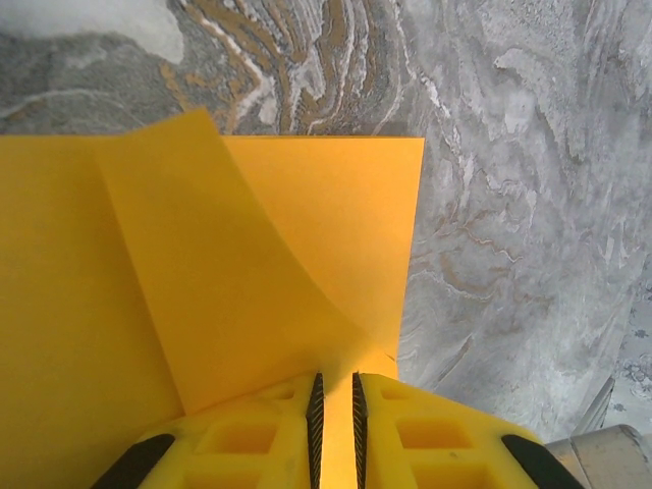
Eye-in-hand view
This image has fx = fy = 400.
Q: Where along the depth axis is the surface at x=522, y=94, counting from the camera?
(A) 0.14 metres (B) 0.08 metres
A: A
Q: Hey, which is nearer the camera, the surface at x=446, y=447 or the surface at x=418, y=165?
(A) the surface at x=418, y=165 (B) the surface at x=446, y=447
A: B
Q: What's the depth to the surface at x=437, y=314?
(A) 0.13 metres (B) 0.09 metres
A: A
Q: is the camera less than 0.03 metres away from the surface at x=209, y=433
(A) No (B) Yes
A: A
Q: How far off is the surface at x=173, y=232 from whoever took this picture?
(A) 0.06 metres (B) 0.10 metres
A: A
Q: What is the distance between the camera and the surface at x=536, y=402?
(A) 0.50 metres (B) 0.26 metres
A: B
